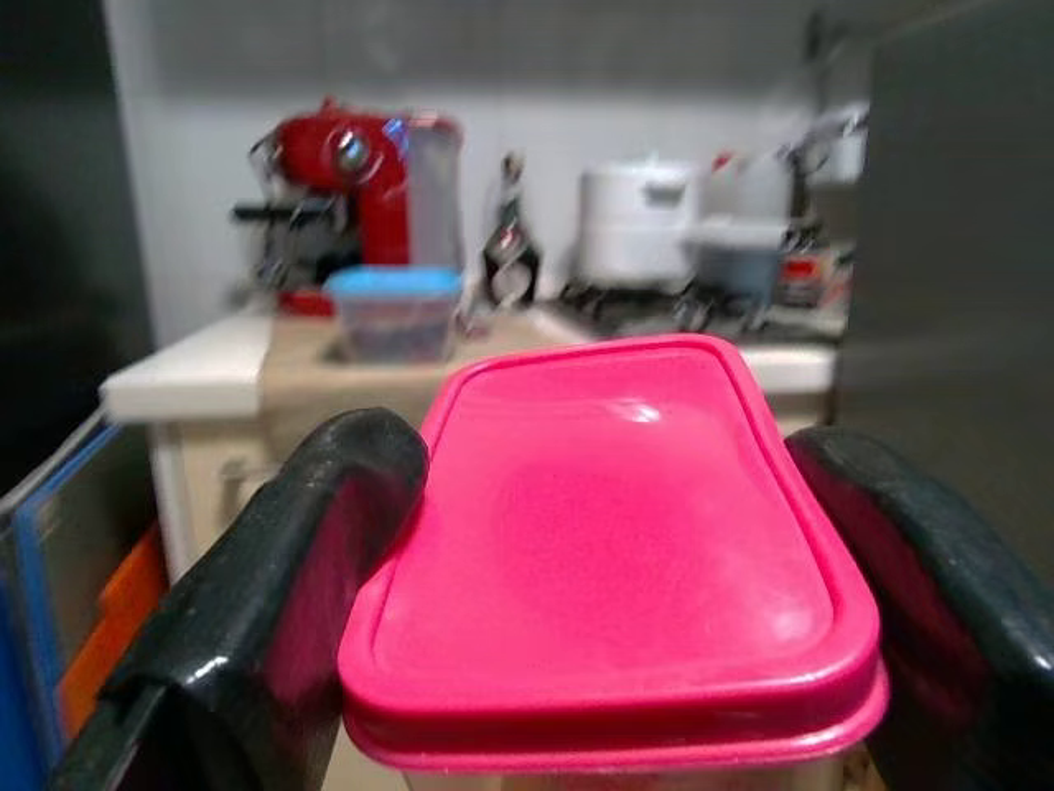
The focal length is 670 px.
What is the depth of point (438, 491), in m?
0.101
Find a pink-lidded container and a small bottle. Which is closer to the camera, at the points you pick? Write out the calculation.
Pink-lidded container: pixel (620, 600), depth ~ 7.6 cm
Small bottle: pixel (511, 254), depth ~ 99.8 cm
Comparison: 7.6 < 99.8
Closer: pink-lidded container
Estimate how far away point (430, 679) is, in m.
0.068
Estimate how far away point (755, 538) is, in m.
0.080
